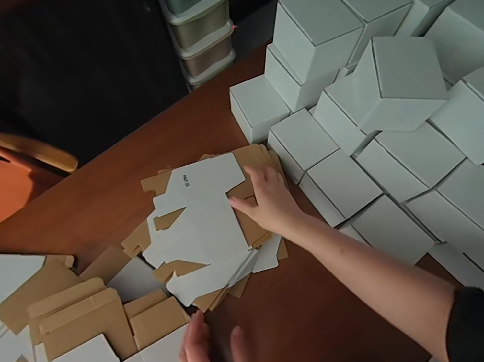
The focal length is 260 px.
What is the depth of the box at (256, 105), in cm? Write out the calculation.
Opposite edges: (234, 85), (266, 139)
True size ≈ 14.2 cm
Size in pixels = √((266 − 234)² + (139 − 85)²) = 63 px
Distance = focal length × true size / size in pixels = 260 × 14.2 / 63 = 58.6 cm
